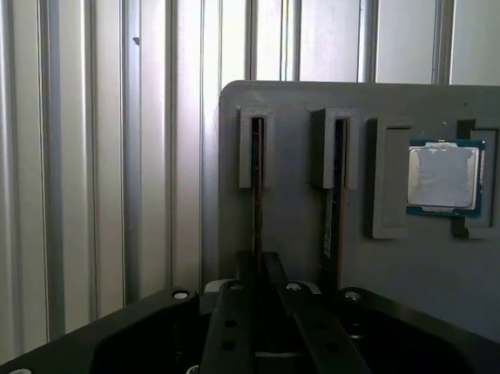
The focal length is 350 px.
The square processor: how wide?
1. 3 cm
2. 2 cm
1
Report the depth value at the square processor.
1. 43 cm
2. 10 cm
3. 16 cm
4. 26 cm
3
